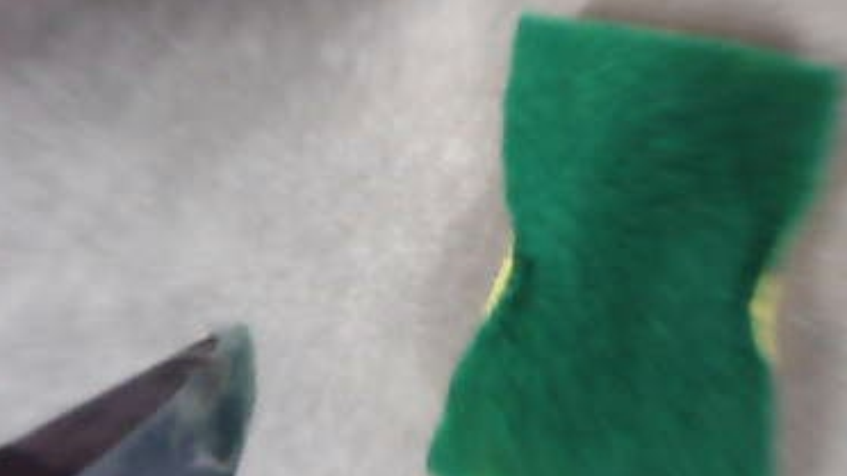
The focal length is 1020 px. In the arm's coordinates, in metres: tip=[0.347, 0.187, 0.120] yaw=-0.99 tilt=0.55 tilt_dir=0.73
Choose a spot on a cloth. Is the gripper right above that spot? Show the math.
Cloth: at (638, 281)
Spot straight below the gripper: (603, 345)
Error right in the image ≈ 0.007 m
Error up in the image ≈ 0.012 m
Image right, in the arm's axes = (cos(yaw), sin(yaw)) = (cos(-0.99), sin(-0.99)) = (0.549, -0.836)
Image up, in the arm's axes = (-sin(yaw), cos(yaw)) = (0.836, 0.549)
Move = error right × image right + error up × image up = 0.007 × (0.549, -0.836) + 0.012 × (0.836, 0.549) = (0.014, 0.001) m
New position = tip + move = (0.347, 0.187) + (0.014, 0.001) = (0.361, 0.188) m
Distance to move = √(0.014² + 0.001²) = 0.014 m
Lined up (within 0.02 m)? 0.014 < 0.02, so yes
